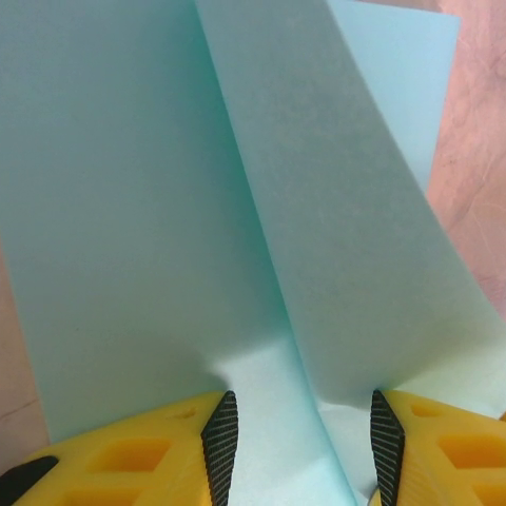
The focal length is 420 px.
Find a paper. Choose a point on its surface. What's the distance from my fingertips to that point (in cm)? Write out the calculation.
Where the fingertips would meet: pixel (302, 411), depth ≈ 9.3 cm
Paper: pixel (149, 290), depth ≈ 7.1 cm
Ahead = object depth - fingertip depth = 7.1 - 9.3 = -2.2 cm
Right of the fingertips ≈ -2.6 cm
Down from the fingertips ≈ -2.9 cm
Total distance = √(ahead² + right² + down²) = √((-2.2)² + (-2.6)² + (-2.9)²) = 4.5 cm
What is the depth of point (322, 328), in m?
0.089
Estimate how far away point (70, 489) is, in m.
0.055
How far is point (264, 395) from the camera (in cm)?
10.0
